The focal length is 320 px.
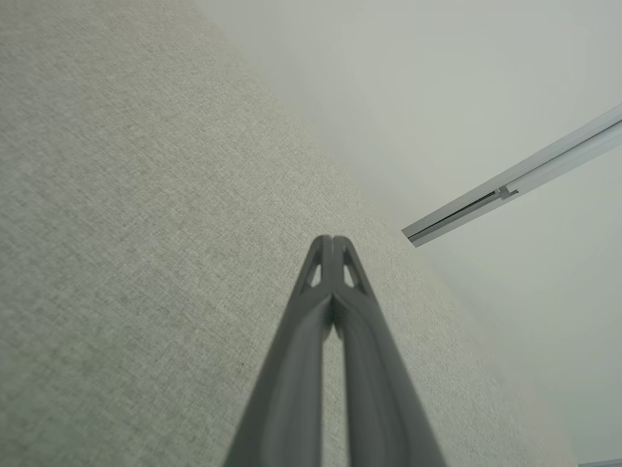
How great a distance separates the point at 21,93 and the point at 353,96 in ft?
1.862

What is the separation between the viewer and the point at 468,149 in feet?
2.049

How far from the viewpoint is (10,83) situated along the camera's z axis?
16.1cm

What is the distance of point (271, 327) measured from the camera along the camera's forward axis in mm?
192

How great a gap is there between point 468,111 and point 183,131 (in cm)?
56.3

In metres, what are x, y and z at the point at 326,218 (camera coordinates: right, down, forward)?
(0.015, -0.014, 0.295)

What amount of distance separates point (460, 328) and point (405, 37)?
0.507 meters

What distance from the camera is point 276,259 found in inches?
8.75

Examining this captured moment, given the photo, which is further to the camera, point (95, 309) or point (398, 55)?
point (398, 55)

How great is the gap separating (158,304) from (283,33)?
62.6cm

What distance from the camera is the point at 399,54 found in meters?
0.571

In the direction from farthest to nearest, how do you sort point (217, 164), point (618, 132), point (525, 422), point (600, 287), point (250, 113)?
point (600, 287), point (618, 132), point (525, 422), point (250, 113), point (217, 164)

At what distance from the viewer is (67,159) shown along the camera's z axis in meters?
0.161

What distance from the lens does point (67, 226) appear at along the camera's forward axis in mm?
147

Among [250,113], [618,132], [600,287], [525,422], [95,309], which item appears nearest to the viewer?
[95,309]

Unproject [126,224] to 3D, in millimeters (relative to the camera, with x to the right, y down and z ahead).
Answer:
(-91, -5, 165)

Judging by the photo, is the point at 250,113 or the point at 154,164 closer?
the point at 154,164

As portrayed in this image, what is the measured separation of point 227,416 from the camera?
153 mm

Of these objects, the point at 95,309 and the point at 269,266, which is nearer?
the point at 95,309

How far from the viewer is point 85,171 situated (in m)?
0.164

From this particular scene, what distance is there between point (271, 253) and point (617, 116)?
0.699 meters

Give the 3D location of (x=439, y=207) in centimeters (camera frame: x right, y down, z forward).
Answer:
(29.8, -6.2, 70.8)

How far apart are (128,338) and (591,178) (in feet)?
2.601
